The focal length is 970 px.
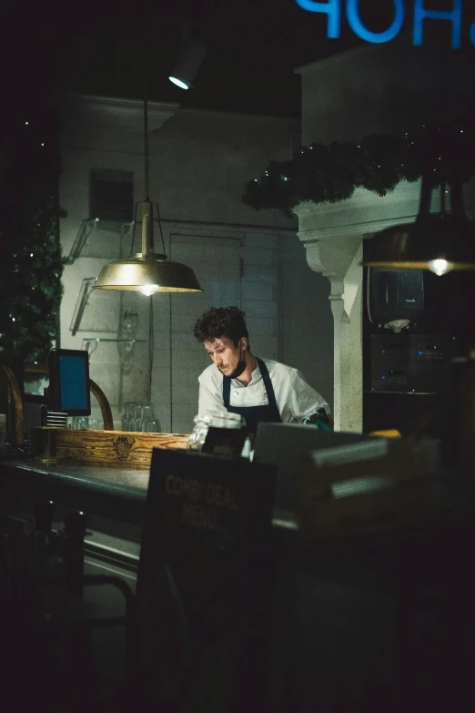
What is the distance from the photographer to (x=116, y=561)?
11.6 feet

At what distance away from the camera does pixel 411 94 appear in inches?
224

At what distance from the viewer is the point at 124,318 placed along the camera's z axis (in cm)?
749

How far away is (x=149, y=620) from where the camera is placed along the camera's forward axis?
8.00 feet

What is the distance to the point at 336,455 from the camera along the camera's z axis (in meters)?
2.24

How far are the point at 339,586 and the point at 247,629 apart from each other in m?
0.26

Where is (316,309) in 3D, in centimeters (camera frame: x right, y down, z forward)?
(68, -41, 837)

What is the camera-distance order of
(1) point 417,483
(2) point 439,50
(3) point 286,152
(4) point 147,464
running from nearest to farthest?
(1) point 417,483 < (4) point 147,464 < (2) point 439,50 < (3) point 286,152

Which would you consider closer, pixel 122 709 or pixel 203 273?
pixel 122 709

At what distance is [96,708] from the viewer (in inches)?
98.8

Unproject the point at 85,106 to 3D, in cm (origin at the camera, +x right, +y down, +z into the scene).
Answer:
(-116, -190, 733)

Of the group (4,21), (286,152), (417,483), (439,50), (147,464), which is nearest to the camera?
(417,483)

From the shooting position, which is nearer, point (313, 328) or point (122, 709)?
point (122, 709)

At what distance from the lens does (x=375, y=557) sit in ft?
7.36

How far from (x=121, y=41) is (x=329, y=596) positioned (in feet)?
17.7

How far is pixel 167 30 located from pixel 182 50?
142 mm

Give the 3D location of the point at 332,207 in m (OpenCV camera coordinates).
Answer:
(0.58, -0.91, 5.86)

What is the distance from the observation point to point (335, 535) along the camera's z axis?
216 cm

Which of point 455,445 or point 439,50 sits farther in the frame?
point 439,50

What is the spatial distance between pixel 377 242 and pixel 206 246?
16.7ft

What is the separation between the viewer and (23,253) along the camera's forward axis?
6938 mm

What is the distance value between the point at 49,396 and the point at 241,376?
1151mm

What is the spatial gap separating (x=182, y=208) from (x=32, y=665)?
5469mm
